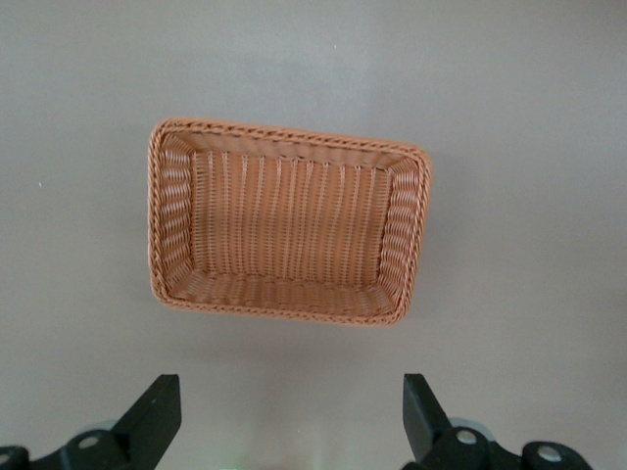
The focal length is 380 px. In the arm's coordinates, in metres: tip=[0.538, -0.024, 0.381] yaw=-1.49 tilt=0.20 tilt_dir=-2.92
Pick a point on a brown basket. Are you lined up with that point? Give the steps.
Brown basket: pixel (281, 222)
Spot straight below the gripper: (300, 207)
Error right in the picture ≈ -0.028 m
Error up in the picture ≈ -0.021 m
Picture right, in the arm's axes = (cos(yaw), sin(yaw)) = (cos(-1.49), sin(-1.49)) = (0.081, -0.997)
Picture up, in the arm's axes = (-sin(yaw), cos(yaw)) = (0.997, 0.081)
Move = error right × picture right + error up × picture up = -0.028 × (0.081, -0.997) + (-0.021) × (0.997, 0.081) = (-0.023, 0.026) m
Target = tip + move = (0.538, -0.024) + (-0.023, 0.026) = (0.515, 0.002) m
Distance to move = √((-0.023)² + 0.026²) = 0.035 m
Lined up (within 0.02 m)? 0.035 ≥ 0.02, so no
